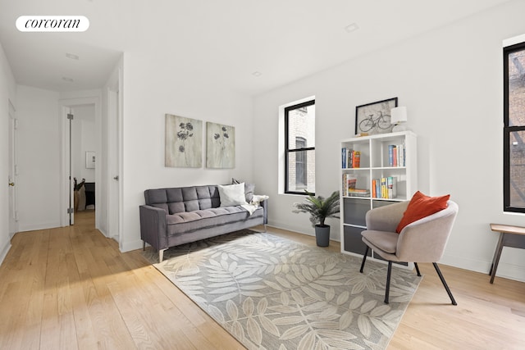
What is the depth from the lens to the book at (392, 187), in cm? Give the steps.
Edge pixels: (391, 176), (391, 199)
Physical size across the view: about 26.2 cm
Size in pixels = 199 - 176 = 23 px
Focal length: about 230 px
Depth = focal length * physical size / size in pixels = 230 * 26.2 / 23 = 262.0 cm
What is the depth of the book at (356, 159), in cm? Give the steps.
Edge pixels: (356, 150), (355, 168)
Physical size across the view: about 22.4 cm
Size in pixels = sqrt((356 - 355)^2 + (168 - 150)^2) = 18 px
Depth = focal length * physical size / size in pixels = 230 * 22.4 / 18 = 286.2 cm
